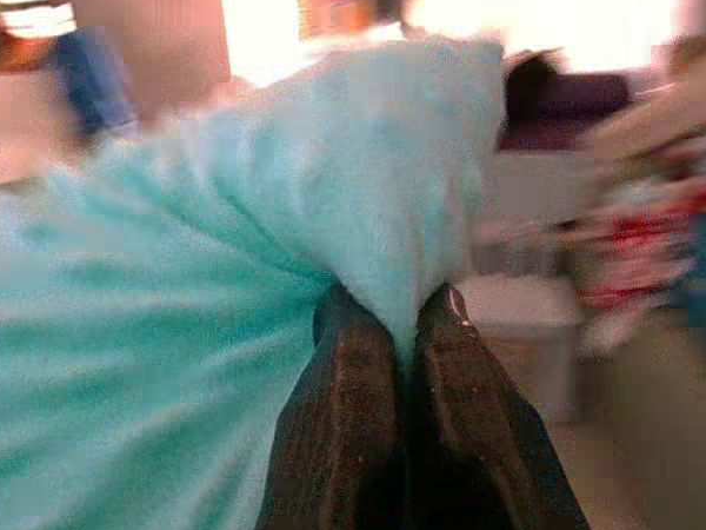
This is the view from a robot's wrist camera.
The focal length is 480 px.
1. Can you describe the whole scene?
Two dark gripper fingers reach up from the bottom and hold a soft turquoise cloth that spreads across the left and middle of the view. Behind it is a motion-blurred room with bright light at the top, pale box-like shapes and a jumble of red and white items on the right.
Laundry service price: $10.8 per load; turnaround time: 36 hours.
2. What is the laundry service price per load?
$10.8 per load
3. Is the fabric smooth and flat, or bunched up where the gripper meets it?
Bunched up
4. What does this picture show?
A dark gripper is pinching a piece of turquoise fabric in front of a blurry, cluttered room.
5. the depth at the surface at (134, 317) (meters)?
Approximately 0.103 m
